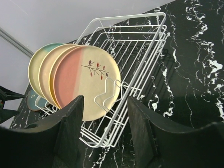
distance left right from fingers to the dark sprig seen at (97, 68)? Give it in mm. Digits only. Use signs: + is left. 26
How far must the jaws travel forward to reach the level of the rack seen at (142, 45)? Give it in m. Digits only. 0.361
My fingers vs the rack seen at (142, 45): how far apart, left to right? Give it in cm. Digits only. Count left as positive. -13.5
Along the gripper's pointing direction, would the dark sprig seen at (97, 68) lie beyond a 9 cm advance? Yes
